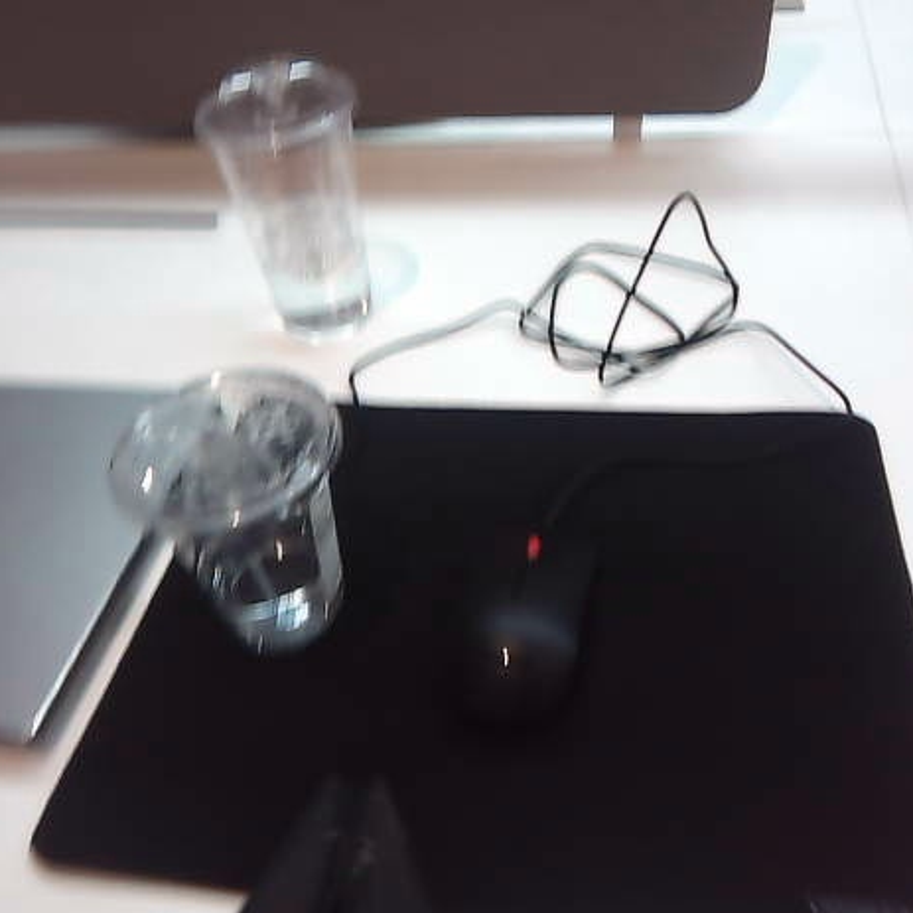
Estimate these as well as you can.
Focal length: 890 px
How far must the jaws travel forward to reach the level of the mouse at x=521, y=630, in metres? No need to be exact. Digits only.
0.23
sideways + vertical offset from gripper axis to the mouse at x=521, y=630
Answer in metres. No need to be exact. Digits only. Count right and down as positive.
[0.04, 0.18]
